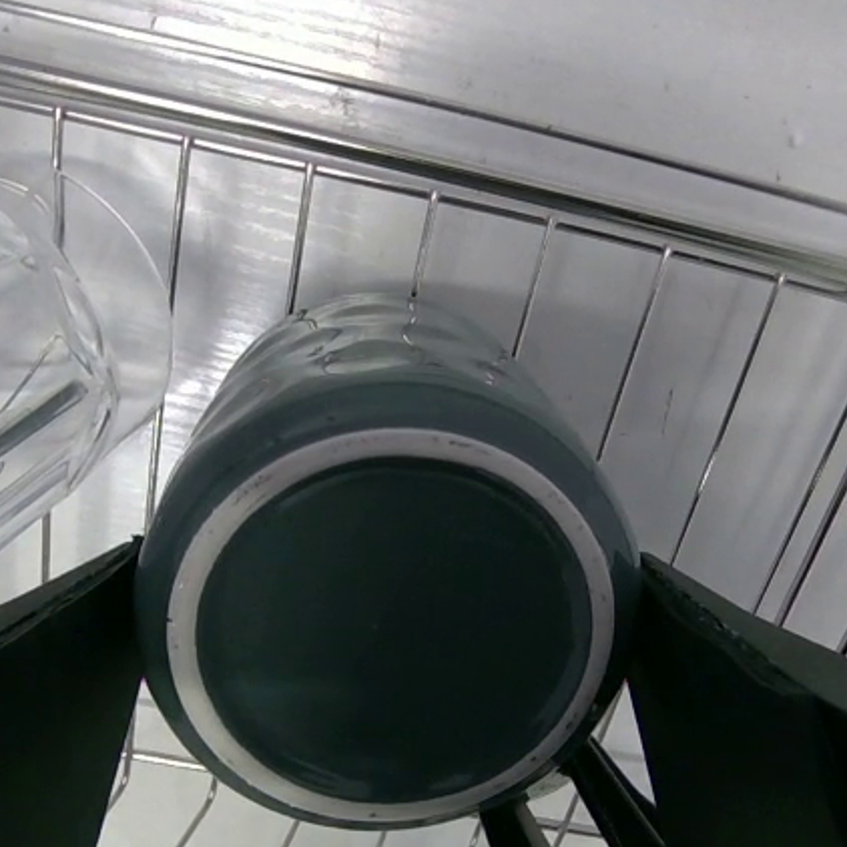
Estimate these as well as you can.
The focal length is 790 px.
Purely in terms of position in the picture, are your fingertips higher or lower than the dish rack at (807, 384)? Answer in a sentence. In the picture, the fingertips appear lower than the dish rack at (807, 384).
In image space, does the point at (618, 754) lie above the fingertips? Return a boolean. False.
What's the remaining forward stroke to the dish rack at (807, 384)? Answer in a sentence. The gripper's remaining advance to be level with the dish rack is 89 millimeters.
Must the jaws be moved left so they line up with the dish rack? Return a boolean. false
